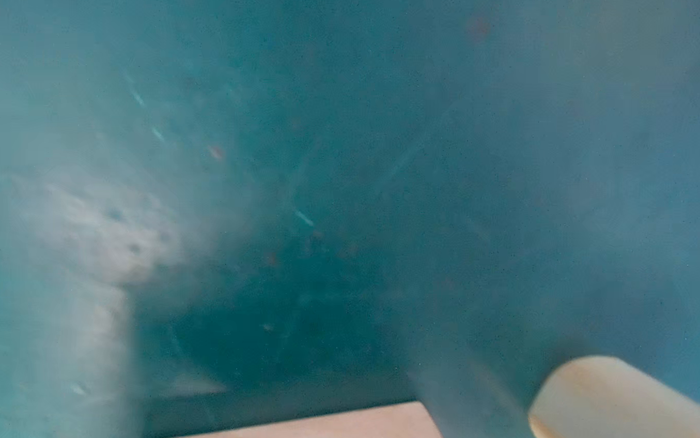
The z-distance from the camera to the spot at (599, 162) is ninety-one millimetres.
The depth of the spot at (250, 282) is seventy-seven millimetres.
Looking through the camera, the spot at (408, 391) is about ninety-two millimetres away.
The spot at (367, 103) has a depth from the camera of seventy-seven millimetres.
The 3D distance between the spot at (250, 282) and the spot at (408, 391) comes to fifty millimetres.
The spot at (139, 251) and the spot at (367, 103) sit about fifty-seven millimetres from each other.
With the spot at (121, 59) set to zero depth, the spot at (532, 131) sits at twenty-two millimetres.
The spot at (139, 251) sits seventy millimetres from the camera.
